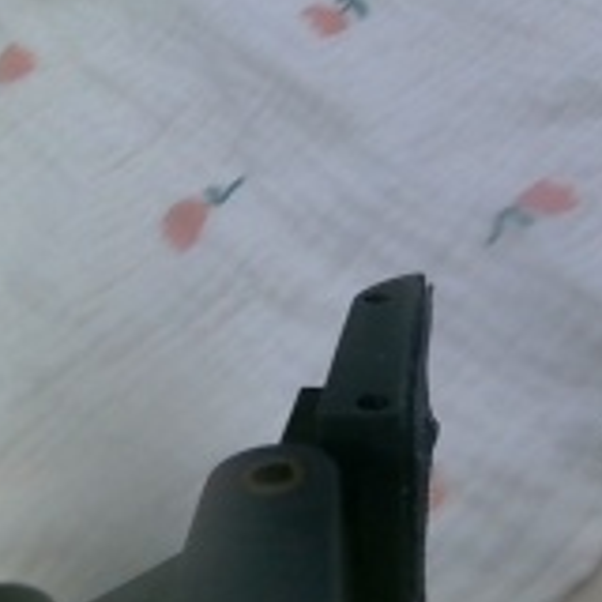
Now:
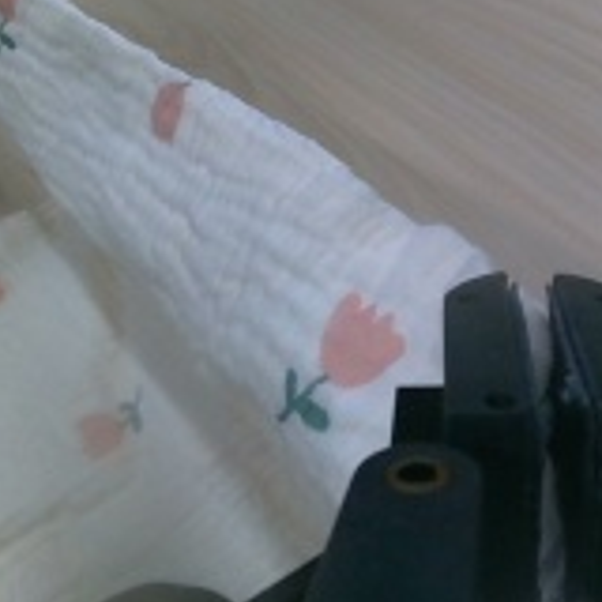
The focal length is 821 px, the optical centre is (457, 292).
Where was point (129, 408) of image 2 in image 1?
out of view
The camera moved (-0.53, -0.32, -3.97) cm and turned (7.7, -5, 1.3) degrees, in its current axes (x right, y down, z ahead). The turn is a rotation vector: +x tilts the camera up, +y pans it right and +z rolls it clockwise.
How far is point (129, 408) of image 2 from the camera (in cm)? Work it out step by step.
In image 1: out of view, so can't triangulate
Estimated depth ≈ 26.1 cm
